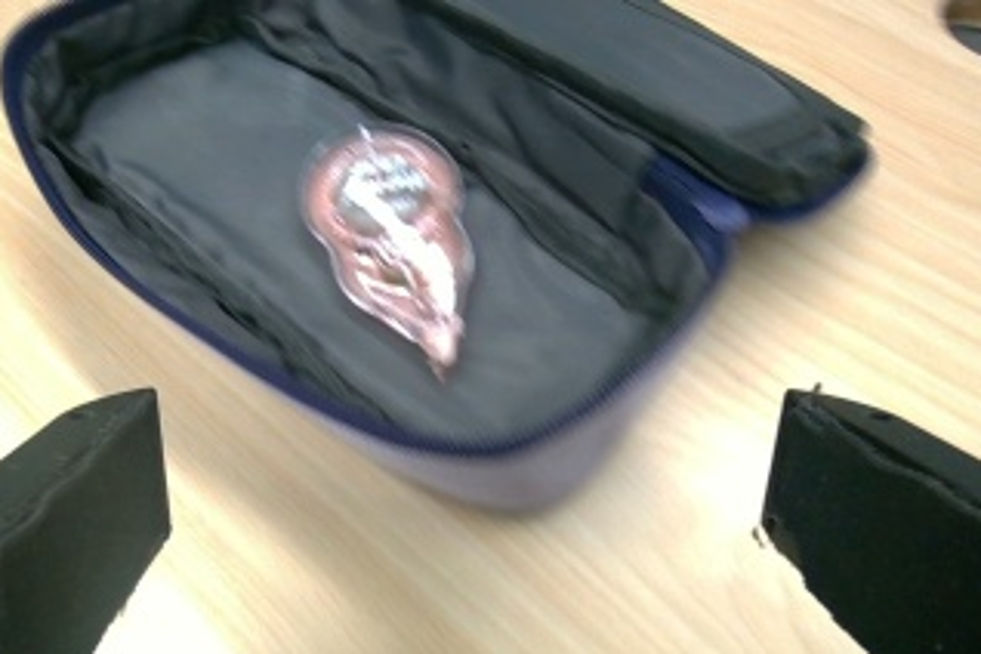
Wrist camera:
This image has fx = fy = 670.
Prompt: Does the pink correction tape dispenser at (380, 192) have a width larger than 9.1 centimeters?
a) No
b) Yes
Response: a) No

